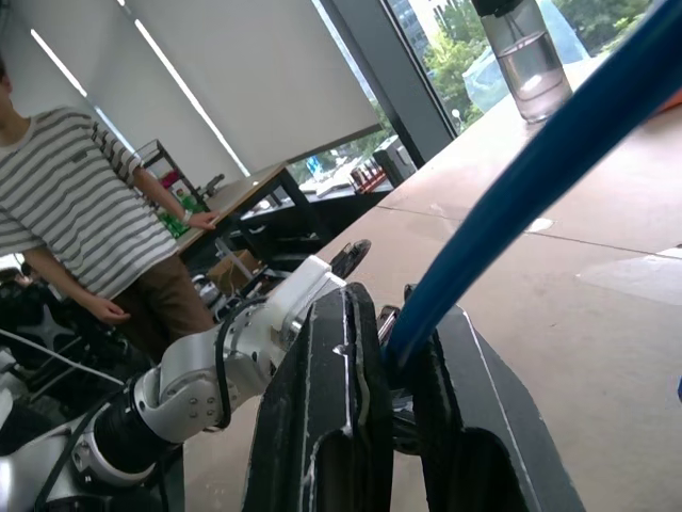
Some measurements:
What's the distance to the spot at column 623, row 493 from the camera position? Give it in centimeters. 19.3 centimeters
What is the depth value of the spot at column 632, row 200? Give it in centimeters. 34.6 centimeters
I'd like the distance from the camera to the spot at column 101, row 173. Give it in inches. 54.4 inches
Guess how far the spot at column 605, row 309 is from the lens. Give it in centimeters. 27.6 centimeters
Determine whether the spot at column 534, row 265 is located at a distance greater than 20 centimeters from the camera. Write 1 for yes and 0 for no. 1
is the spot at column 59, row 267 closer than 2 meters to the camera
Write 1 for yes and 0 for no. 1
